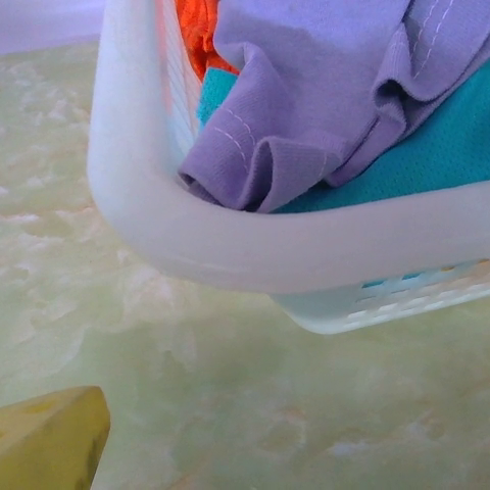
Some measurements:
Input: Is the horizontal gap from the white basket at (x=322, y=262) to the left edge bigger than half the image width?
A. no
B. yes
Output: B
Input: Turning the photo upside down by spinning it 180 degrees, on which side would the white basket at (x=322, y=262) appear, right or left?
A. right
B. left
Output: B
